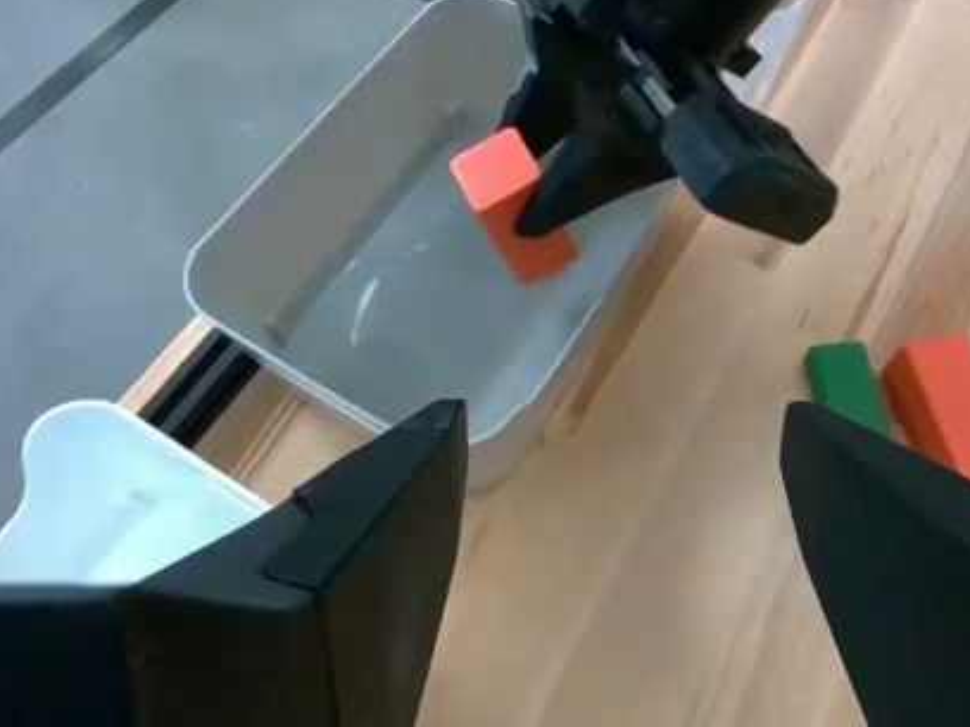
The along-axis distance from the fingertips to the red-orange block located at (498, 172) works out to 0.206 m.
The alignment correction needed for the red-orange block located at (498, 172) in the gripper's own frame is 0.039 m left and 0.001 m up.
